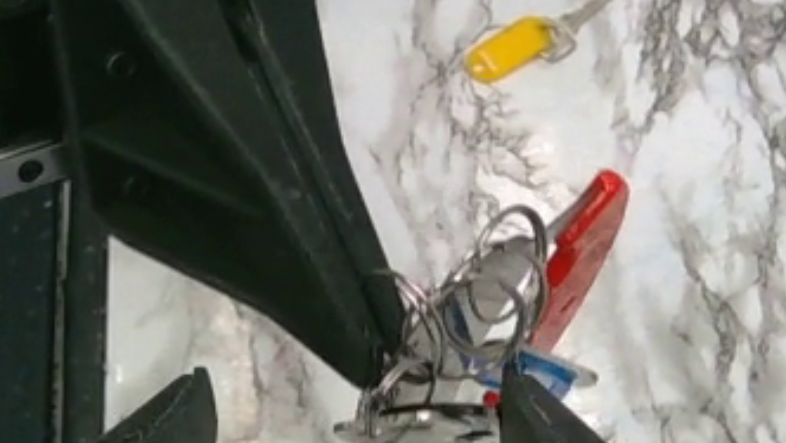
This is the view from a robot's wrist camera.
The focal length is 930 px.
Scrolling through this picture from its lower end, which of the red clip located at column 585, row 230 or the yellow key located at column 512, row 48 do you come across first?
the red clip
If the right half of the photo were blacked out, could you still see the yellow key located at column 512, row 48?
no
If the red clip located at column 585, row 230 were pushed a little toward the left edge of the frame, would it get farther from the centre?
no
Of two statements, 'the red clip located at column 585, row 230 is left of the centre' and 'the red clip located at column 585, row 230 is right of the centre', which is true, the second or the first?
the second
